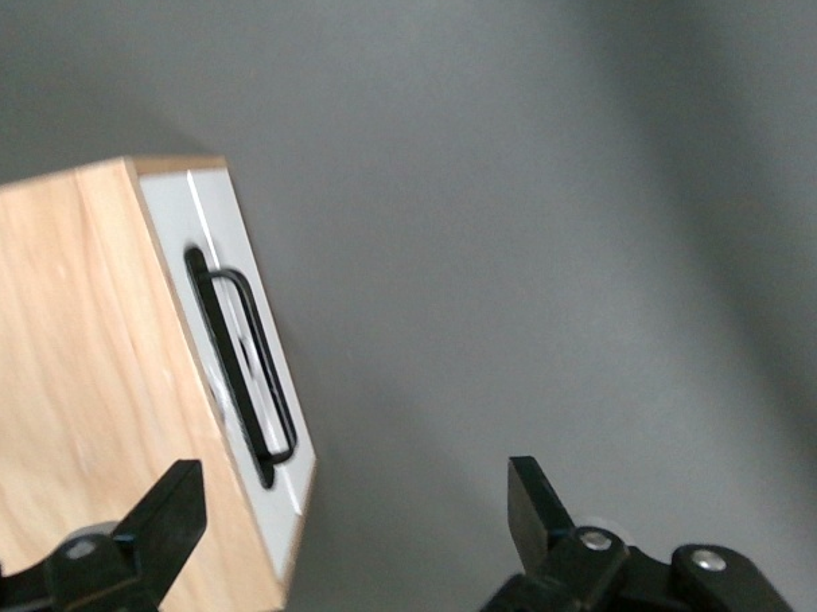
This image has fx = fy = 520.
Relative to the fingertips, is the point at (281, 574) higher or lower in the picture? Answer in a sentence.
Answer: In the picture, the point at (281, 574) appears lower than the fingertips.
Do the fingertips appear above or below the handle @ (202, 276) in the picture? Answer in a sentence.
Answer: The fingertips appear below the handle @ (202, 276) in the picture.
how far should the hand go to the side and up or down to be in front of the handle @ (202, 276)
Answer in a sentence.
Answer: Adjust 12.7cm left and 5.7cm up.
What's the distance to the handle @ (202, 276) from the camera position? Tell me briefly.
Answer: Roughly 38.0cm.
